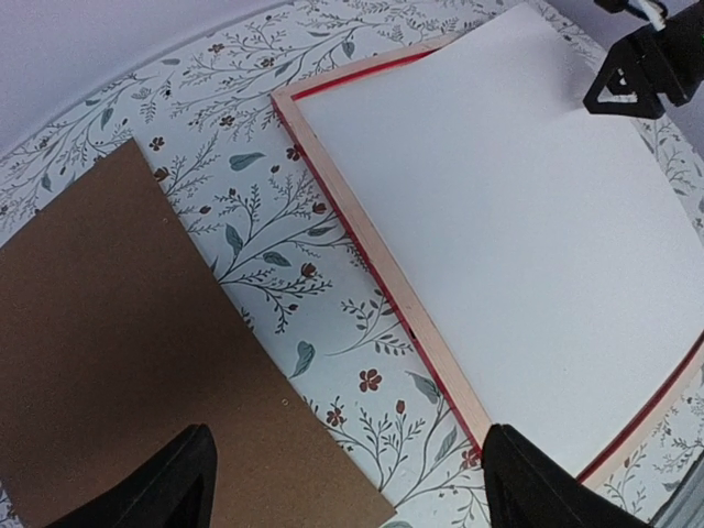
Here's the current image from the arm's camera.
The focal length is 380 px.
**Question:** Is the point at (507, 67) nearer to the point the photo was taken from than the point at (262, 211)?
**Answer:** no

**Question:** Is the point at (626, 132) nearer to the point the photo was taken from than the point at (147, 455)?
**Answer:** no

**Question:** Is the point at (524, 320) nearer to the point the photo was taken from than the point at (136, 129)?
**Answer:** yes

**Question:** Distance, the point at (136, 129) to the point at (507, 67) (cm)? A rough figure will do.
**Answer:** 41

